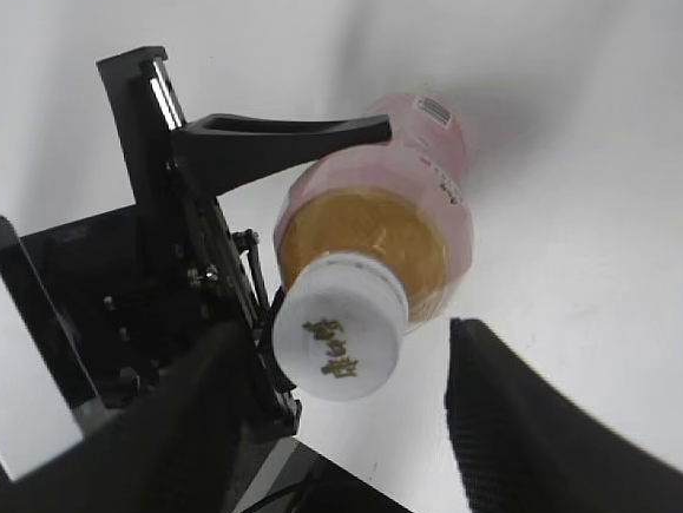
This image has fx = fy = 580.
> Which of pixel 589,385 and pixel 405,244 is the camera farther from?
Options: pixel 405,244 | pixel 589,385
pixel 589,385
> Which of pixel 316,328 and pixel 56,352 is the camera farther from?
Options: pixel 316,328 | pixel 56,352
pixel 56,352
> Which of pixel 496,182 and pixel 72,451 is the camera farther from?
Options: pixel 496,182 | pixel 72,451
pixel 496,182
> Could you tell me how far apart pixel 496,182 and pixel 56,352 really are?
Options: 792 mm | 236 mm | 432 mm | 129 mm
236 mm
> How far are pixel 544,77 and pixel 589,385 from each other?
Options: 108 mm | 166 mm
166 mm
